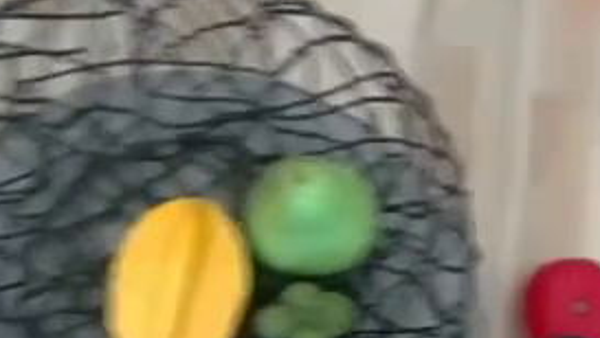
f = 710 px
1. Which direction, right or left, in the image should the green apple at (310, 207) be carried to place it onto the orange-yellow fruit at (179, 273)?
Left.
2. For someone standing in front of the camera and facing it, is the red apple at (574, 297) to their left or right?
Left.
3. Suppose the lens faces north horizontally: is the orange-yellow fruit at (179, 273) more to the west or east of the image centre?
West.
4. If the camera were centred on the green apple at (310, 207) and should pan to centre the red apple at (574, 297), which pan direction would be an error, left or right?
Left.
